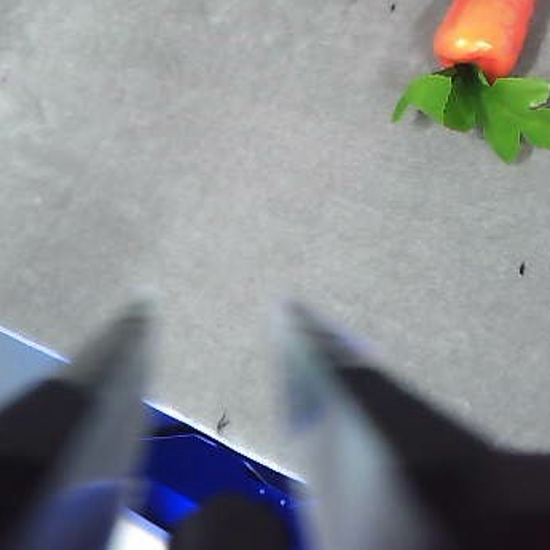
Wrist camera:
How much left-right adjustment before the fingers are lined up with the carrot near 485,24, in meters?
right 0.132m
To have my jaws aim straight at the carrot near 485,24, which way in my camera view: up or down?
up
